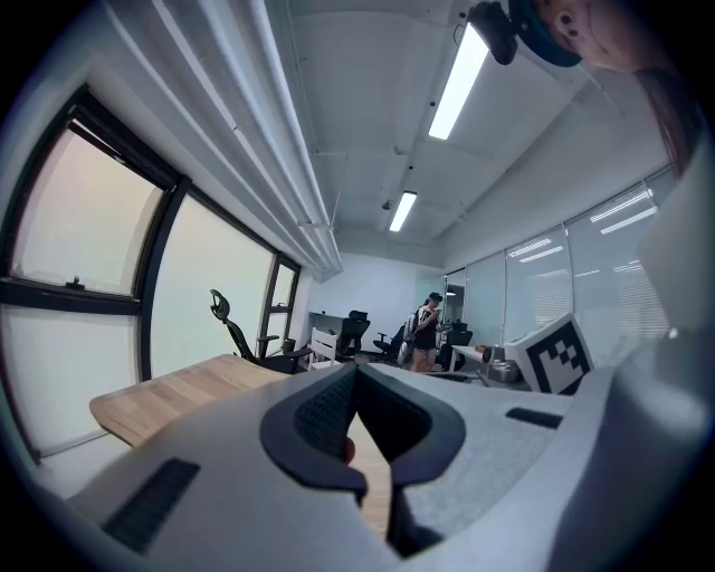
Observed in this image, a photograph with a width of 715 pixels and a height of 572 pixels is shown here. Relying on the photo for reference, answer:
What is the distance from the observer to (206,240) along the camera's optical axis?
1115 millimetres

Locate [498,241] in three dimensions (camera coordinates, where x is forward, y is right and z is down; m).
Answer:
(2.332, 2.416, -0.717)

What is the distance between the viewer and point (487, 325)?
242.2 cm

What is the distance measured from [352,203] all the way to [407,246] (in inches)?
76.17

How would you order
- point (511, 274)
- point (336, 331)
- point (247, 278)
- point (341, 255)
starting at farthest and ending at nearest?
point (341, 255), point (336, 331), point (511, 274), point (247, 278)

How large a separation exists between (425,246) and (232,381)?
4836 millimetres

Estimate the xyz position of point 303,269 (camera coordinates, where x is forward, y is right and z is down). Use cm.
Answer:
(334.6, -110.7, -28.6)

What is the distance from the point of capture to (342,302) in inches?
162.92

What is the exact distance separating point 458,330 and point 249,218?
3392 mm

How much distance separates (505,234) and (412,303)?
103.00 inches

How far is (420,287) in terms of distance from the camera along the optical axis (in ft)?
14.029

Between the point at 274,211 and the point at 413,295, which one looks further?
the point at 413,295

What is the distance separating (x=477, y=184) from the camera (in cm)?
229.4

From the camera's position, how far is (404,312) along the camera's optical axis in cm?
415.1

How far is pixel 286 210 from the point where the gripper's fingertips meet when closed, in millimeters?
1919

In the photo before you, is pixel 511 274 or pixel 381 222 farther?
pixel 381 222

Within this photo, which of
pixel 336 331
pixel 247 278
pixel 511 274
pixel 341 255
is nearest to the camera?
pixel 247 278

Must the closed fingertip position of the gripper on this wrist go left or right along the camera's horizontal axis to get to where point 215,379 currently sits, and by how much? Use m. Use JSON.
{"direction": "left", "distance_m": 0.624}

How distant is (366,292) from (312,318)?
1491mm

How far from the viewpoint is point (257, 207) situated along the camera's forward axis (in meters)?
1.292

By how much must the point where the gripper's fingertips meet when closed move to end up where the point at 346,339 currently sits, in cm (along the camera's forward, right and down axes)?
(269.7, -18.8, 90.2)

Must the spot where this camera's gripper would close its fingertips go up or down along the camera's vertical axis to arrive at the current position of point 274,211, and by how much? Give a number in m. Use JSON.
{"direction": "up", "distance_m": 0.798}

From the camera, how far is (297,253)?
8.039 ft

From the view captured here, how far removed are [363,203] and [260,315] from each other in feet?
9.519

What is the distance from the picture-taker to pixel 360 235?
4.474 m

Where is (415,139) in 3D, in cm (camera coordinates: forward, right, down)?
(174.0, 75.7, -190.4)
